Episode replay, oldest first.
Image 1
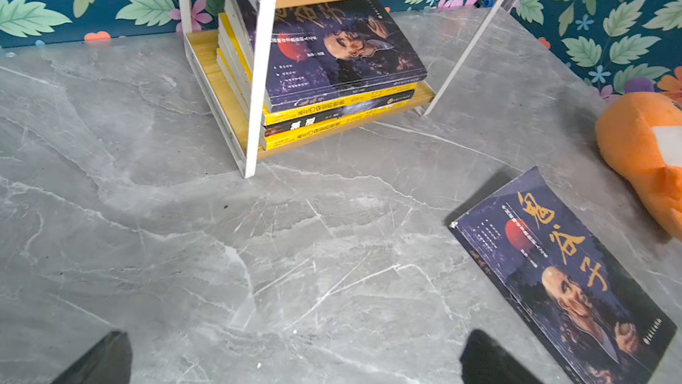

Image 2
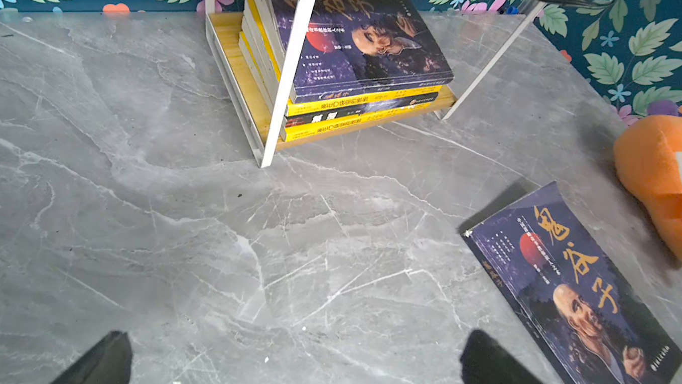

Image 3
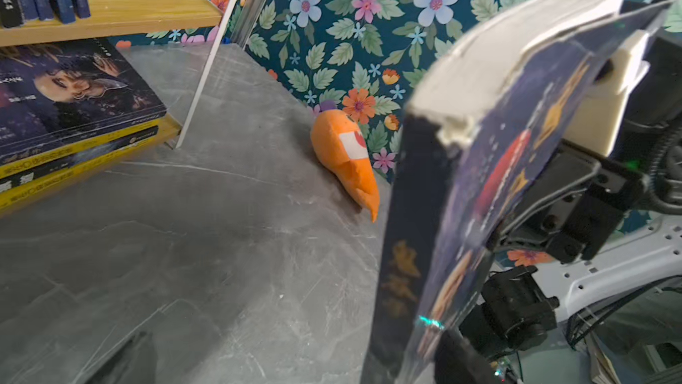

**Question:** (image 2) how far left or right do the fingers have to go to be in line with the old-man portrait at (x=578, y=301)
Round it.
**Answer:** 31 cm right.

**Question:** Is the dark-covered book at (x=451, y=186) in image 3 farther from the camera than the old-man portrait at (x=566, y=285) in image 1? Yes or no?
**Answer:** No.

